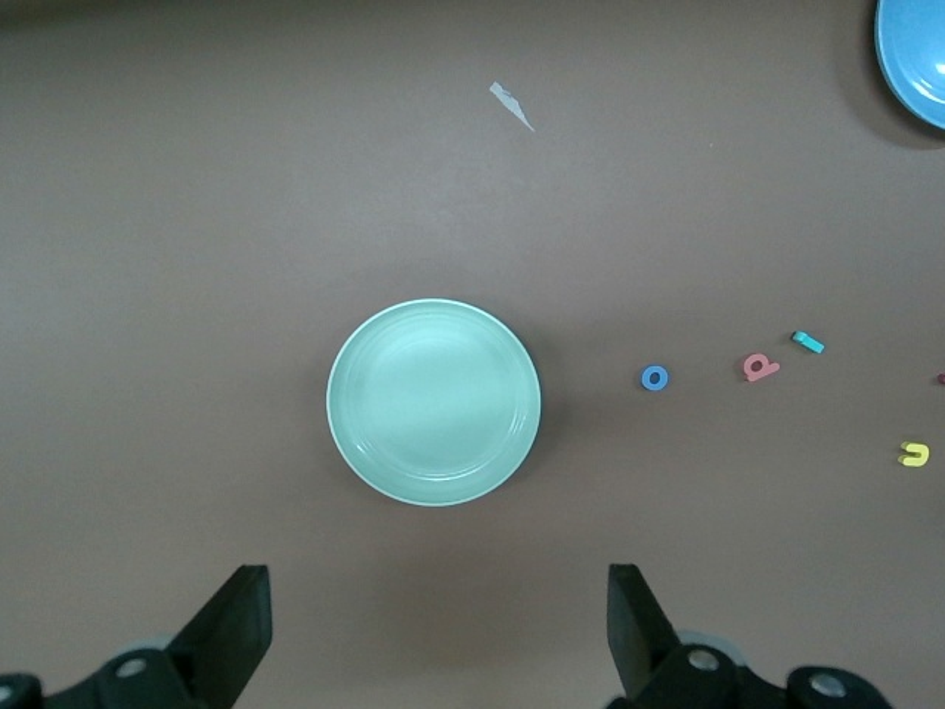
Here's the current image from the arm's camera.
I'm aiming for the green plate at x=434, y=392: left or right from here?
left
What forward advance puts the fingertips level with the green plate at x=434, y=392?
38.5 centimeters
